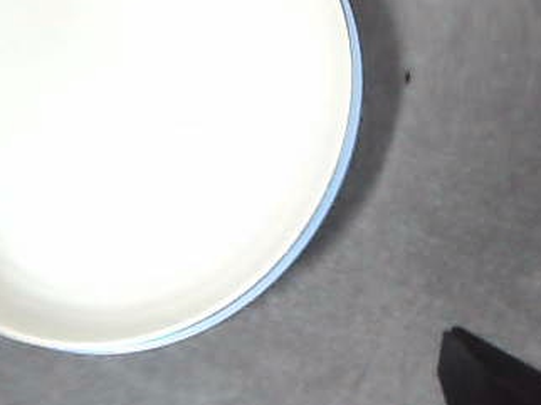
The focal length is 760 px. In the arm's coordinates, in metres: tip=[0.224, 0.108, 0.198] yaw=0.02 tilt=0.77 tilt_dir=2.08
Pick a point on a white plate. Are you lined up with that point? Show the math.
White plate: pixel (111, 83)
Spot straight below the gripper: (355, 381)
Gap right in the picture: about -0.093 m
Gap up in the picture: about 0.123 m
Picture right, in the arm's axes = (cos(yaw), sin(yaw)) = (cos(0.02), sin(0.02)) = (1.000, 0.020)
Picture up, in the arm's axes = (-sin(yaw), cos(yaw)) = (-0.020, 1.000)
Move = gap right * picture right + gap up * picture up = -0.093 * (1.000, 0.020) + 0.123 * (-0.020, 1.000) = (-0.095, 0.121) m
Target = tip + move = (0.224, 0.108) + (-0.095, 0.121) = (0.129, 0.229) m
Length of the move = sqrt((-0.095)^2 + 0.121^2) = 0.154 m
Lined up (within 0.02 m)? 0.154 >= 0.02, so no
